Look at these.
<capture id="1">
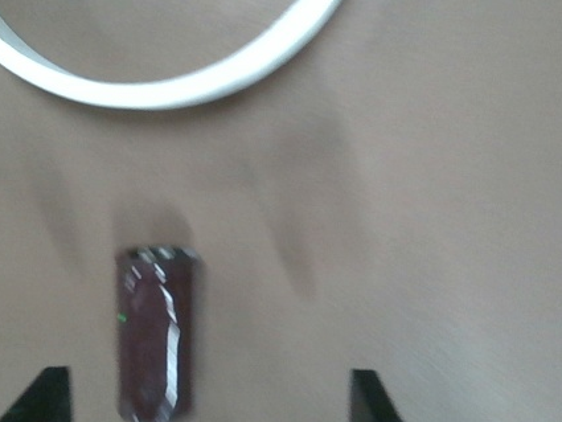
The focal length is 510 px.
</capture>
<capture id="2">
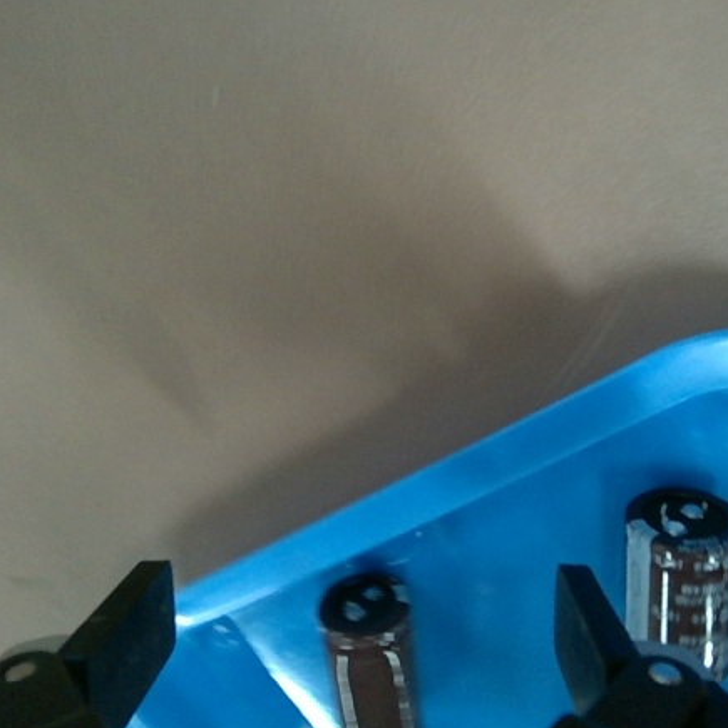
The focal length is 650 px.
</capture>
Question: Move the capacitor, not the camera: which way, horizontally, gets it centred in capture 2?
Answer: Left.

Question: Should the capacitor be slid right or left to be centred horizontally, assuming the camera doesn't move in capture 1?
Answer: Right.

